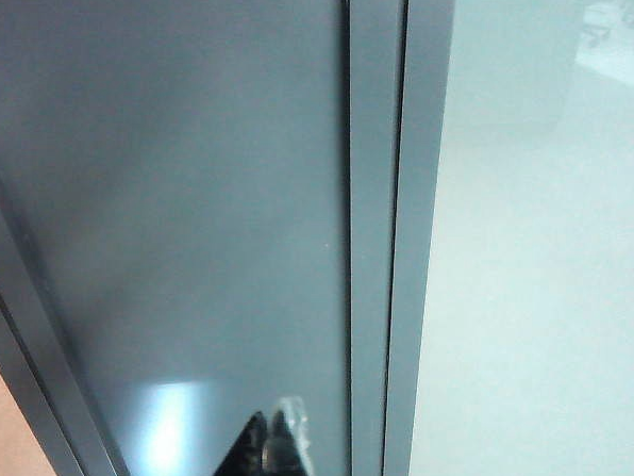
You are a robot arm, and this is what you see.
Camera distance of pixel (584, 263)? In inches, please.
Close to 14.1in.
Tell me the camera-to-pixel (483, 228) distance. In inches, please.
13.6in from the camera.
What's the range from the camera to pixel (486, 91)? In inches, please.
Somewhere near 11.4in.
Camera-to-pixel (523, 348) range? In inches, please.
Maybe 15.8in.
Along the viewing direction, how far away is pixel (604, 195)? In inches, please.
Its depth is about 13.0in.
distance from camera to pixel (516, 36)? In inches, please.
Looks like 10.8in.
